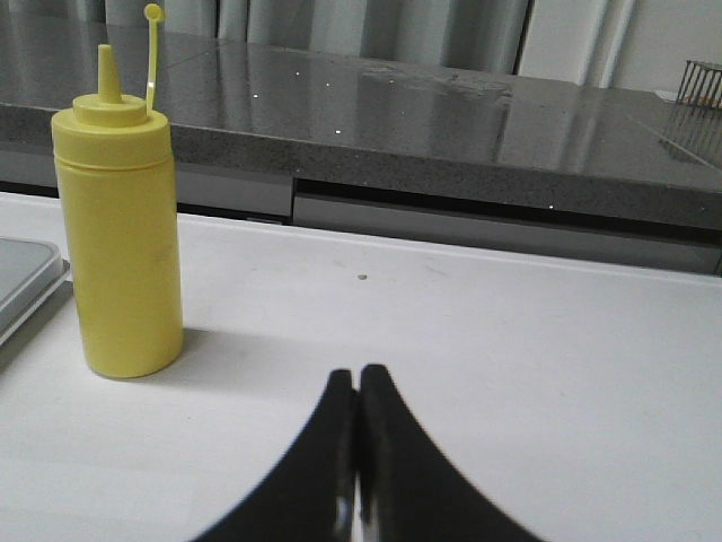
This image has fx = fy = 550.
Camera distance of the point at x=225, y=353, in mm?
391 mm

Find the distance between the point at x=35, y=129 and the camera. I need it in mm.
549 mm

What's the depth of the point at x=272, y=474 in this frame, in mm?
76 mm

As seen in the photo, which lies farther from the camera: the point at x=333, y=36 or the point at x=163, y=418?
The point at x=333, y=36

